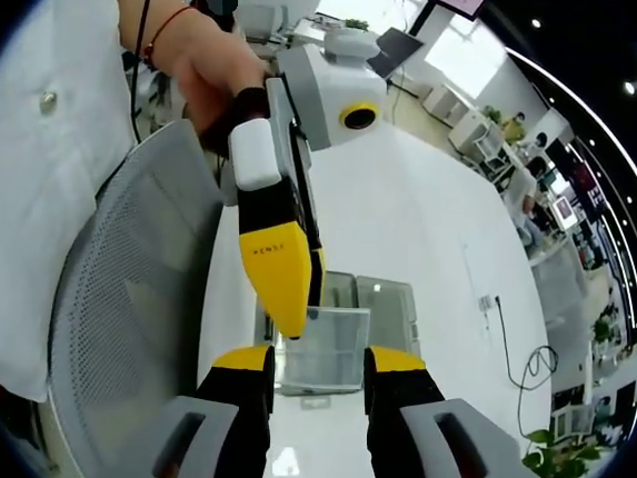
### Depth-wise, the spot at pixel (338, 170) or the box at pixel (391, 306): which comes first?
the box at pixel (391, 306)

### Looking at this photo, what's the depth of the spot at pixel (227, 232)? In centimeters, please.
33.6 centimeters

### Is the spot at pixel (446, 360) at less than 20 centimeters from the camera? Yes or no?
no

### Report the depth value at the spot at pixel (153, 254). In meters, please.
0.225 meters

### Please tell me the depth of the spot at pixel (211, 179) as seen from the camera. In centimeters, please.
32.8 centimeters

